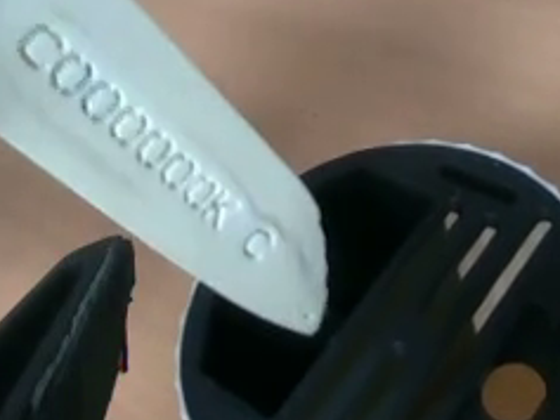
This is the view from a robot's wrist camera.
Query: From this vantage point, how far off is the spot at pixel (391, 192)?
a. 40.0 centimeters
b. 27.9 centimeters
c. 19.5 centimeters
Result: b
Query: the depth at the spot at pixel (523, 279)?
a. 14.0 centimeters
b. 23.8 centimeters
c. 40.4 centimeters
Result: b
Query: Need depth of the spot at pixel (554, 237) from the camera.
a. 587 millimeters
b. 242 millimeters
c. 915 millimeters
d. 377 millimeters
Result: b
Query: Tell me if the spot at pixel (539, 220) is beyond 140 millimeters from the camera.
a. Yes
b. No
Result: a
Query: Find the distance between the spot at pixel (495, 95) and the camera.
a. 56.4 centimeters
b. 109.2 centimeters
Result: a
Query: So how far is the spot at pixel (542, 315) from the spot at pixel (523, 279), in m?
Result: 0.014 meters
